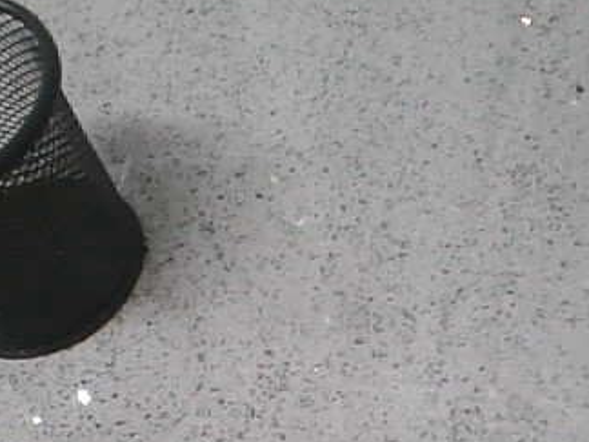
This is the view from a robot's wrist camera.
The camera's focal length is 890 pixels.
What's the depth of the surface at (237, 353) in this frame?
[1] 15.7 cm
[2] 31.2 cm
2

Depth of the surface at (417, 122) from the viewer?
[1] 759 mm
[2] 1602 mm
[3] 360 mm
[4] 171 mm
3

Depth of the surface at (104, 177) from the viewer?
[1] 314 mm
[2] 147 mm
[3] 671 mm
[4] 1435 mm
1

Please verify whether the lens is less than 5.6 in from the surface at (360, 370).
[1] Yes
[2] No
2

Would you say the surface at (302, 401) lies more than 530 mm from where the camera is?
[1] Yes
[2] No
2

